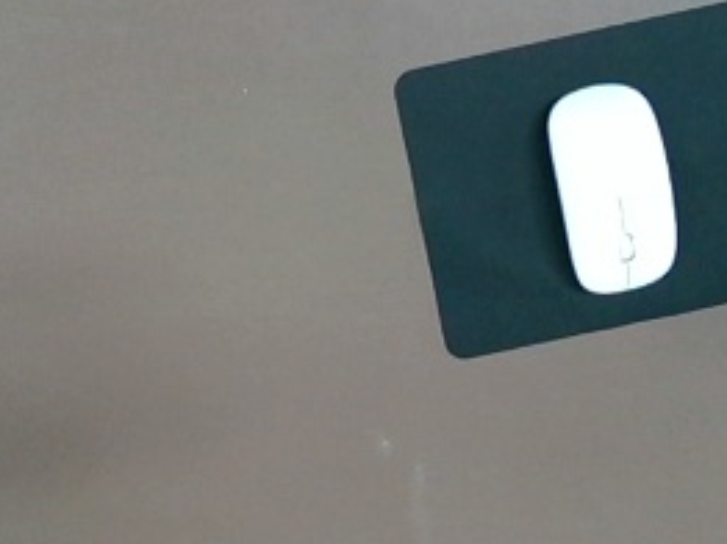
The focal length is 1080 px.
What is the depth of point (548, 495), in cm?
61.7
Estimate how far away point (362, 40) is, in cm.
57.4
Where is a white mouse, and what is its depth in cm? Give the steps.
Location: (609, 148)
Endpoints: (594, 88), (634, 287)
Apparent span = √((634 - 594)² + (287 - 88)²) = 203 px
Actual span ≈ 11.2 cm
Depth = focal length · actual span / apparent span = 1080 · 11.2 / 203 = 59.6 cm
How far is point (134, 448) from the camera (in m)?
0.614
